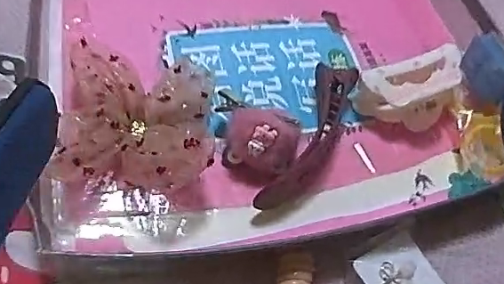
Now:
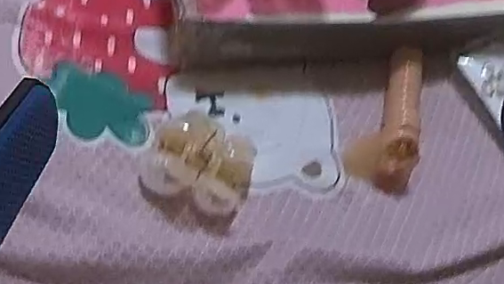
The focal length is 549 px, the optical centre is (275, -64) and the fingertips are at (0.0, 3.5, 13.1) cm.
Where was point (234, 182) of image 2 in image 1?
out of view
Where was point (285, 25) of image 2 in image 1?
[155, 255]
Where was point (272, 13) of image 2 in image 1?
[147, 221]
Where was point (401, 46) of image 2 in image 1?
[288, 253]
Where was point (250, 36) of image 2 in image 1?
[118, 263]
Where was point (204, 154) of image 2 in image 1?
out of view
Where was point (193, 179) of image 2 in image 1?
out of view
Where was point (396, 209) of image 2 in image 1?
out of view
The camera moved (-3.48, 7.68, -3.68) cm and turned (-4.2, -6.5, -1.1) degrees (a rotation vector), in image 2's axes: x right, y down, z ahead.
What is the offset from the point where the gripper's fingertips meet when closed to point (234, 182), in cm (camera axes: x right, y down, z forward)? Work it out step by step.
Match in image 1: out of view, so can't triangulate
Depth by eye ≈ 20.6 cm
Right of the camera ≈ -1.7 cm
Down from the camera ≈ 10.0 cm
Offset = (right, down, depth) − fingertips = (-1.7, 10.0, 20.6) − (0.0, 3.5, 13.1) = (-1.7, 6.5, 7.5) cm
Between the fingers? no
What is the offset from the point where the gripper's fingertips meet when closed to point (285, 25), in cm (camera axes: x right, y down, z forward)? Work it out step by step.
Match in image 1: (155, 255)
Lens distortion: too large to triangulate
Depth by eye ≈ 24.7 cm
Right of the camera = (x − centre x) × depth ÷ focal length = (285 − 275) × 24.7 ÷ 549 = 0.4 cm
Down from the camera = (y − centre y) × depth ÷ focal length = (25 − (-64)) × 24.7 ÷ 549 = 4.0 cm
Offset = (right, down, depth) − fingertips = (0.4, 4.0, 24.7) − (0.0, 3.5, 13.1) = (0.4, 0.5, 11.6) cm
Between the fingers? no
